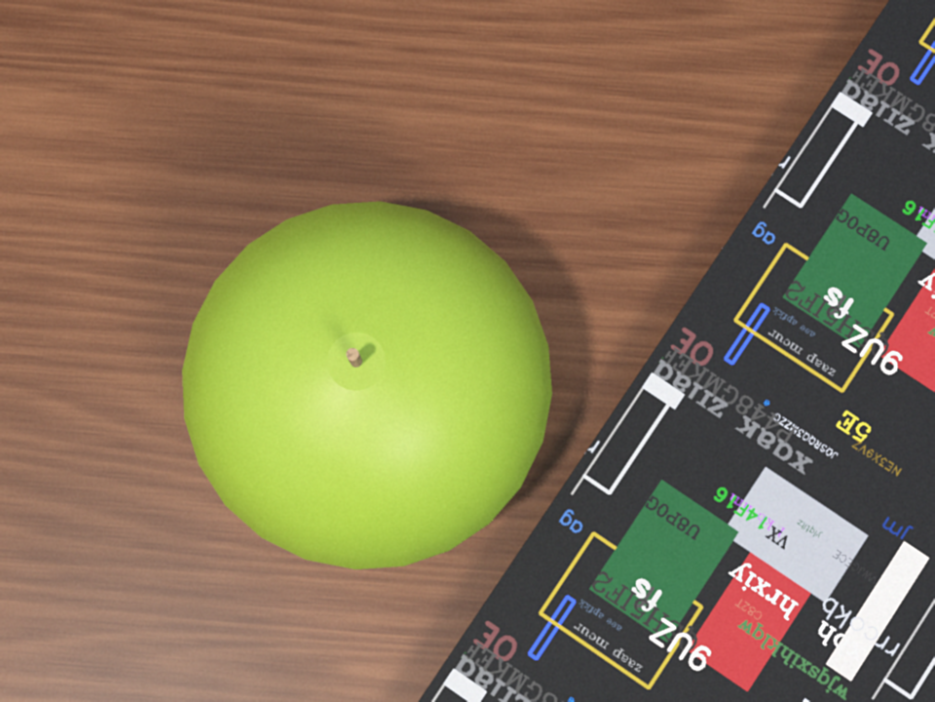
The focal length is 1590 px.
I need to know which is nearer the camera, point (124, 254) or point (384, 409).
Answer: Point (384, 409) is closer to the camera.
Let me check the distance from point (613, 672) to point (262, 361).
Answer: It's about 11.8 centimetres.
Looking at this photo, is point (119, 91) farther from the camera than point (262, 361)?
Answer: Yes.
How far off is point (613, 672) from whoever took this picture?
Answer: Close to 37.5 centimetres.
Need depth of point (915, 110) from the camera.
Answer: About 39.5 centimetres.
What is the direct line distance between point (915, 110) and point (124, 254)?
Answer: They're about 20.1 centimetres apart.
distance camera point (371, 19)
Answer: Close to 41.0 centimetres.
